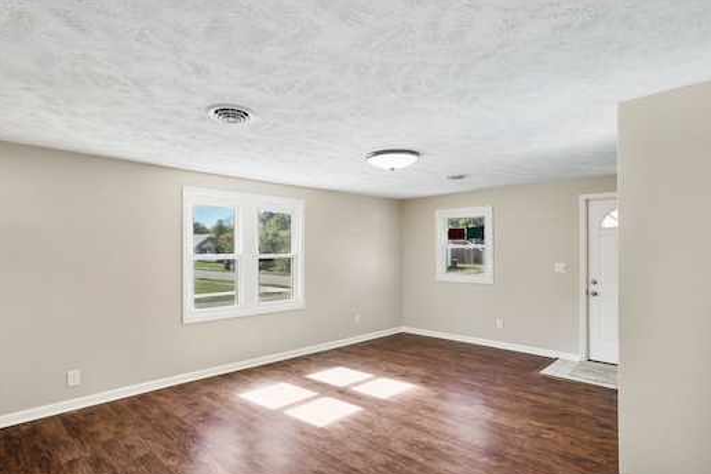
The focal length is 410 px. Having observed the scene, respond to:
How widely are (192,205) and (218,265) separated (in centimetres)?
78

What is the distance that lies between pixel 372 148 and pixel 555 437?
107 inches

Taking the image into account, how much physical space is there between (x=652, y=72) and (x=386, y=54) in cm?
140

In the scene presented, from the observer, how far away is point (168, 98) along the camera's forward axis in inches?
92.7

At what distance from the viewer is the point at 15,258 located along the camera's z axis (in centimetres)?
321

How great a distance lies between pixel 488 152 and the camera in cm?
387

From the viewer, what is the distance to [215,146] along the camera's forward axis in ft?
11.3

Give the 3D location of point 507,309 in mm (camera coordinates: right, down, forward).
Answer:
(2162, 1036, 6050)

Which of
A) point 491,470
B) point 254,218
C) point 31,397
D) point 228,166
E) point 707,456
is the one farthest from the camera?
point 254,218

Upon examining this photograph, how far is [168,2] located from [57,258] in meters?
2.98

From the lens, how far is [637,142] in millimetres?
2483

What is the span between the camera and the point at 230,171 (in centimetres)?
450

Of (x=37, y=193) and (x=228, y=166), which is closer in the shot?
(x=37, y=193)

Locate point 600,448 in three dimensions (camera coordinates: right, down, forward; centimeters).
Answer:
(176, 153, 310)

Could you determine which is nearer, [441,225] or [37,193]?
[37,193]

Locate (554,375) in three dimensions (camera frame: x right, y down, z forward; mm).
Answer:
(2239, 1569, 4823)

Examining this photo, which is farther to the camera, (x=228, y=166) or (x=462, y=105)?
(x=228, y=166)

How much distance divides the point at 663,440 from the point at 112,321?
427 cm

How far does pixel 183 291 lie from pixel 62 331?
116 cm

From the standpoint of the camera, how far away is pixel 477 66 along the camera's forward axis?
207cm

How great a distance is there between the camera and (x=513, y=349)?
5976mm

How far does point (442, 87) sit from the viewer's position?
7.63 ft

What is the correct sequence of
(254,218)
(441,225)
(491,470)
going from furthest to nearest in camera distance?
(441,225)
(254,218)
(491,470)
